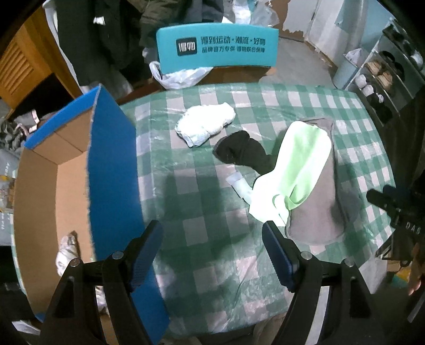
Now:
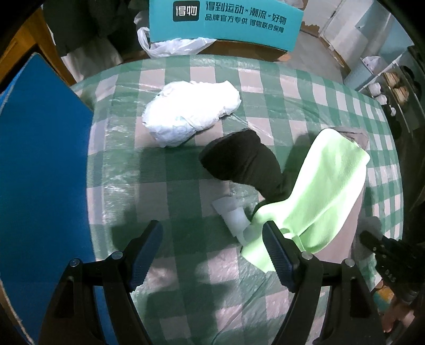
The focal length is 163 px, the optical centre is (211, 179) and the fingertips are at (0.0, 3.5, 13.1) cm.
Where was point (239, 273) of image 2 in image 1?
[249, 227]
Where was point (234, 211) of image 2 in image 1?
[239, 181]
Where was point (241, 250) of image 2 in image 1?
[249, 210]
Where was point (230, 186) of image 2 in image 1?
[236, 168]
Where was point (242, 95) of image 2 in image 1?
[236, 110]
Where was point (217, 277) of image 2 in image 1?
[234, 230]
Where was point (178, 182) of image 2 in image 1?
[202, 168]
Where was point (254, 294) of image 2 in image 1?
[264, 246]
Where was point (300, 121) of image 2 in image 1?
[280, 121]
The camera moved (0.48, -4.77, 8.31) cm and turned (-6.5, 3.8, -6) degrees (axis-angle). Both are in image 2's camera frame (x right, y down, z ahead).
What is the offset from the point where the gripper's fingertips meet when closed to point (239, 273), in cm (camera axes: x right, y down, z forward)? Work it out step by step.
Same point in image 1: (249, 227)
Lens distortion: too large to triangulate
Estimated depth: about 14.3 cm
Right of the camera: about 2.8 cm
Down from the camera: about 9.5 cm
From the fingertips = (right, down, depth) - fingertips = (2.8, 9.5, 14.3) - (0.0, 3.5, 13.1) = (2.8, 6.0, 1.2) cm
Is that point where the fingertips would close? no
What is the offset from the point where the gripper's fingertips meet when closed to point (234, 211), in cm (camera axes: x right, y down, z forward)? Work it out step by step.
Same point in image 1: (239, 181)
Lens distortion: small
With the camera's turn undone = (239, 181) rotated by (6.5, -3.8, 6) degrees = (229, 165)
Parallax in y = 165 - 211 = -46 px
Pixels from centre = 165 - 179 = -14 px
Depth = (focal length * move down - pixels from centre * move ahead) / parallax = (163 * (-4.77) - (-14) * 8.31) / (-46) = (-777.51 - (-116.34)) / (-46) = -661.17 / (-46) = 14.4 cm
Right of the camera = (x - centre x) * depth / focal length = (234 - 211) * 14.4 / 163 = 2.0 cm
Down from the camera = (y - centre y) * depth / focal length = (211 - 179) * 14.4 / 163 = 2.8 cm
From the fingertips = (right, down, depth) - fingertips = (2.0, 2.8, 14.4) - (0.0, 3.5, 13.1) = (2.0, -0.7, 1.3) cm
Is that point where the fingertips would close? maybe
